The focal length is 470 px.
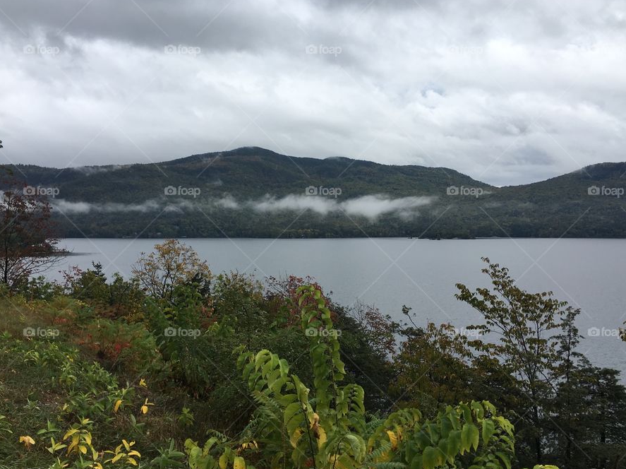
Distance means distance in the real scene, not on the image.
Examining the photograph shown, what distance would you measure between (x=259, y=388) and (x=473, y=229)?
75.0 m

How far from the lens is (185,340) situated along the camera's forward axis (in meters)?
6.98

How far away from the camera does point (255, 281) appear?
18673 millimetres

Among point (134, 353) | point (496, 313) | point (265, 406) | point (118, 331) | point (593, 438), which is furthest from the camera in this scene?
point (496, 313)

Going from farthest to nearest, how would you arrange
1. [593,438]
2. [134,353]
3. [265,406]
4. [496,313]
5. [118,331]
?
[496,313], [593,438], [118,331], [134,353], [265,406]

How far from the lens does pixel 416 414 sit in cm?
386

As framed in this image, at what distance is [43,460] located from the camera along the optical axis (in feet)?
12.8

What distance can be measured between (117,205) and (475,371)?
2638 inches

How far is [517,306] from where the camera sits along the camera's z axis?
12414mm

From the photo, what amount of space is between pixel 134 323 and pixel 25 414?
675 centimetres

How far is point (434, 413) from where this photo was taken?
9073 mm

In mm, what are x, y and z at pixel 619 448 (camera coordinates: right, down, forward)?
(6034, 4208, 9248)

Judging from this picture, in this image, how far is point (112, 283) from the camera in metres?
15.7

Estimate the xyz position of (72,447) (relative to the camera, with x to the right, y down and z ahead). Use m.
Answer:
(-2.04, 1.80, 3.94)

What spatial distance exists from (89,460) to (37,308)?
7.50 meters

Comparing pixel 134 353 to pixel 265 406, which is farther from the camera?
pixel 134 353

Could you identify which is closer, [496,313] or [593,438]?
[593,438]

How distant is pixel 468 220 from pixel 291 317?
72.8 metres

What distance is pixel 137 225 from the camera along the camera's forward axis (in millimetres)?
56510

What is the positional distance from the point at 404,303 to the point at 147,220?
138 feet

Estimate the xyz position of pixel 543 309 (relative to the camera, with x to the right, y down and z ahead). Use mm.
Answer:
(5893, 1921, 11972)

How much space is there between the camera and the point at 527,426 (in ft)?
32.8

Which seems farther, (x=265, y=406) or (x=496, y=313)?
(x=496, y=313)
